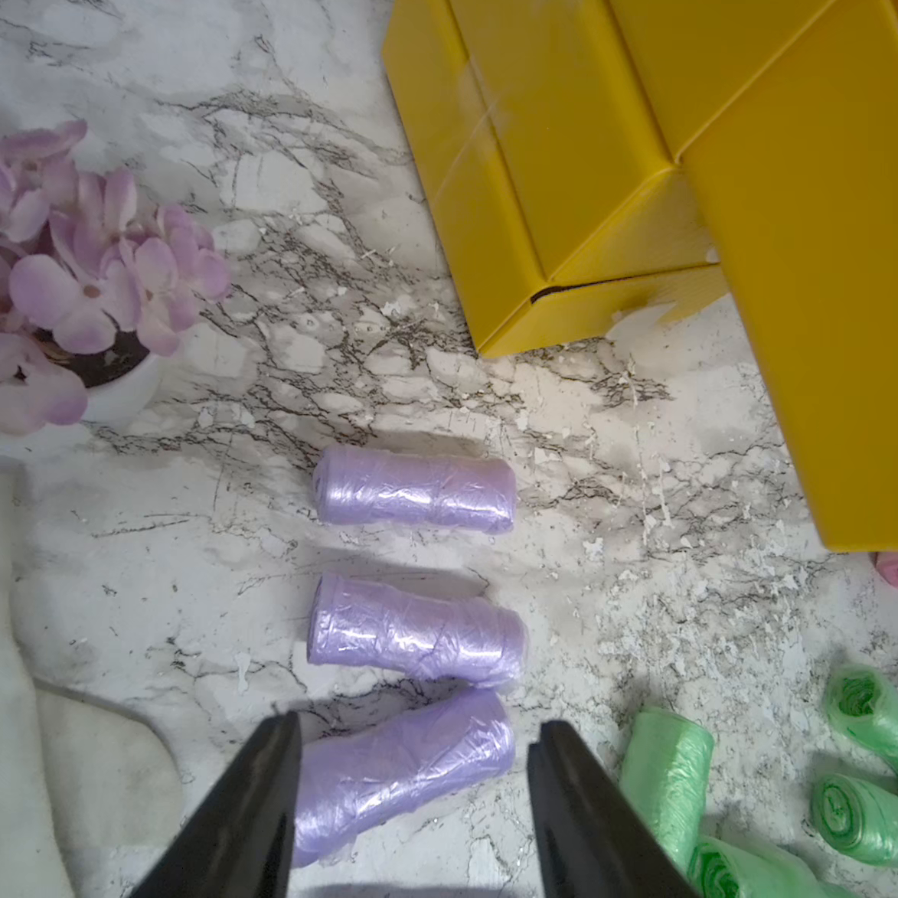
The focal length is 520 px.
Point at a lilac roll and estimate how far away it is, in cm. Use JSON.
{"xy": [374, 484], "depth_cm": 24.0}
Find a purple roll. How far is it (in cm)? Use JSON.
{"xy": [369, 775], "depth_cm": 21.1}
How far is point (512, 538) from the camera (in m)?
0.289
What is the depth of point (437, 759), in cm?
22.1
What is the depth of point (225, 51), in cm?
30.5
